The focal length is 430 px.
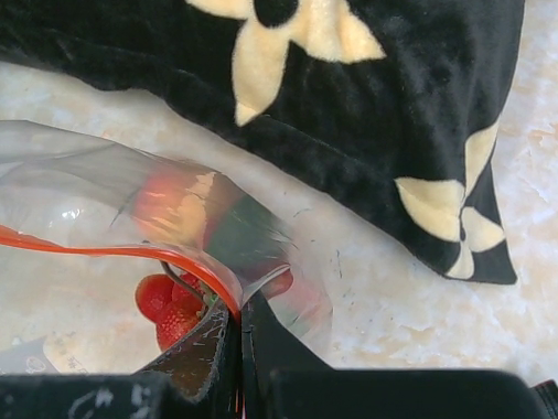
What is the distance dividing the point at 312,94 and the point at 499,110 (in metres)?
0.14

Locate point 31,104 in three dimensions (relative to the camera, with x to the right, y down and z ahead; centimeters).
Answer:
(-23.2, -9.9, 39.4)

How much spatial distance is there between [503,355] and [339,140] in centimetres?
22.8

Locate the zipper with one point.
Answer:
[66, 248]

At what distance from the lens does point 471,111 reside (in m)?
0.31

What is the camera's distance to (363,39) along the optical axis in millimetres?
280

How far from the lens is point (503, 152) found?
422mm

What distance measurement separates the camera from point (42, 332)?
33.3 centimetres

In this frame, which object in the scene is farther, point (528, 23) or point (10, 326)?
point (528, 23)

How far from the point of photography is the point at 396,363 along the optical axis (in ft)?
1.15

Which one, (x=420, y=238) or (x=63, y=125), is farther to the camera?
(x=63, y=125)

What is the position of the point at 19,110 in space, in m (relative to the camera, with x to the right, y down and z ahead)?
(-0.242, -0.092, 0.391)

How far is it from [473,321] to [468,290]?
2.6cm

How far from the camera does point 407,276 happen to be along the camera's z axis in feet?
1.23

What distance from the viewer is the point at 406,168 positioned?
1.014ft

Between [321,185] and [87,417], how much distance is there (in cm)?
31.5

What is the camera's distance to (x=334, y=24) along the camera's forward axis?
27.7 cm

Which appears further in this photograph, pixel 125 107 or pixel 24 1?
pixel 125 107
